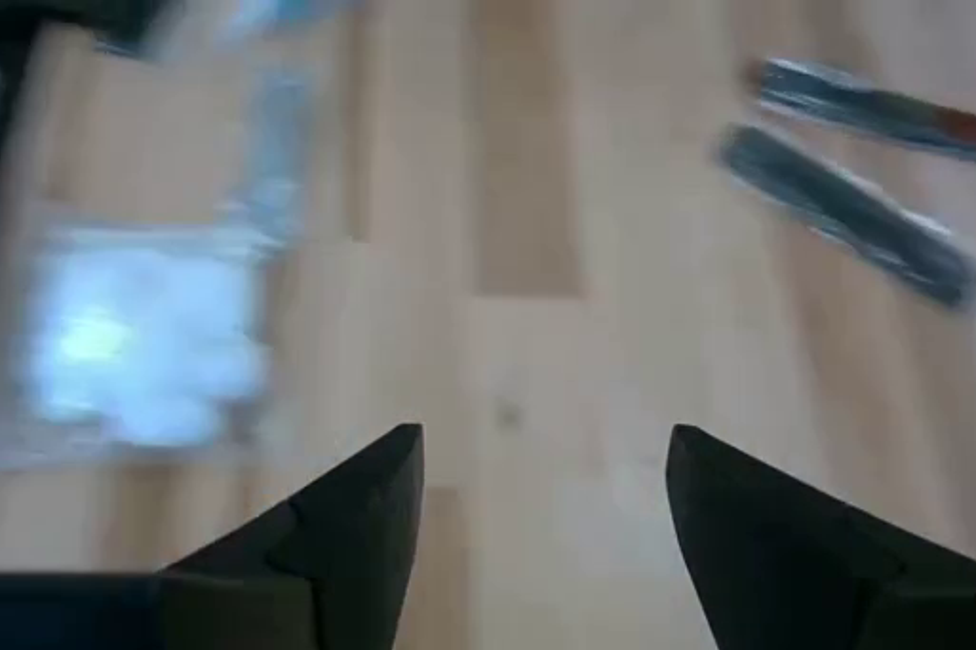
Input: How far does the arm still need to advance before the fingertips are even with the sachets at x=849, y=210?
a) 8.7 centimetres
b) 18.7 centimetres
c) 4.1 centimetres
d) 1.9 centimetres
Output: b
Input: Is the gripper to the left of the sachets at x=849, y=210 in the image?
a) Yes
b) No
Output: a
